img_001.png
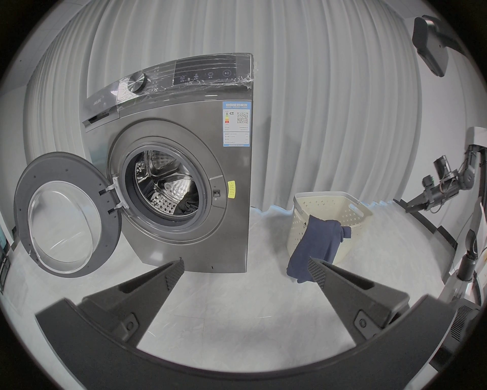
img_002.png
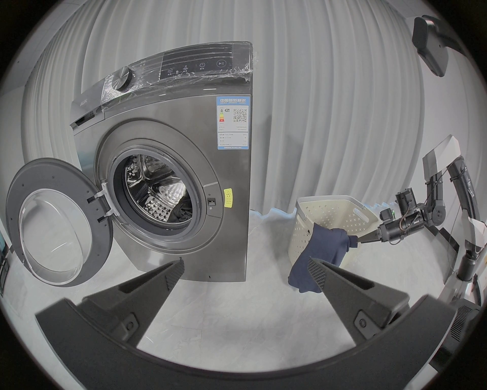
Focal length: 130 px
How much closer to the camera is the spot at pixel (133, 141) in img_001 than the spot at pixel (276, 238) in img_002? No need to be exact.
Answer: 53 cm
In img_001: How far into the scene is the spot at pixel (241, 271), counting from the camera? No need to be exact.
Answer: 59 cm
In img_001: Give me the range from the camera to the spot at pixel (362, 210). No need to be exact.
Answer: 55 cm
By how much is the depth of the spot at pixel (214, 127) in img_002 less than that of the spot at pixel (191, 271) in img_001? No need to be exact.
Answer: 35 cm
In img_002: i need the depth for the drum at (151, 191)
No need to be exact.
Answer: 65 cm
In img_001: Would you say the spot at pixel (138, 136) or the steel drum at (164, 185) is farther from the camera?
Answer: The steel drum at (164, 185)
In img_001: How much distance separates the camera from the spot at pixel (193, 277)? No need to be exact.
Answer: 58 cm
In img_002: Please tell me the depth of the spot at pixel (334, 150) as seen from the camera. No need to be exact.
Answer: 84 cm
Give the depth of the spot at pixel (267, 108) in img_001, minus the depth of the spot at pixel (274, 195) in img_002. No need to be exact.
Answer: -30 cm
